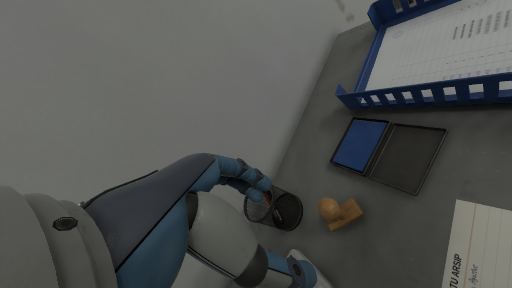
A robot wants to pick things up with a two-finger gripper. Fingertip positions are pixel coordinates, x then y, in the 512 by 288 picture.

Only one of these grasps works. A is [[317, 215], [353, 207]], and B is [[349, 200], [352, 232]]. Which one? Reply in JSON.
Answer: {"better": "A", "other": "slips"}

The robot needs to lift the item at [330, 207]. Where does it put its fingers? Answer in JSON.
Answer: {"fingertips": [[328, 226], [340, 196]]}

